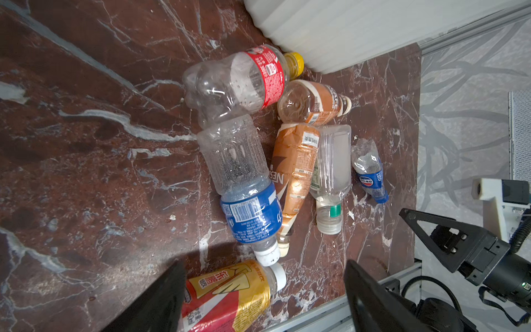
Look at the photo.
Image-space vertical direction needed to move the blue cap seen at x=384, y=198 onto the blue-labelled bottle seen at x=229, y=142: up or down? -> up
For grasp planning: is the width of the blue-labelled bottle more than 2.8 centimetres? -> yes
Depth from the camera, the blue cap seen at x=384, y=198 as reference: is the blue-labelled bottle closer or farther? -> closer
With the blue cap seen at x=384, y=198 as the goal, is the required motion of the blue-labelled bottle to the left or to the right in the image? -> right
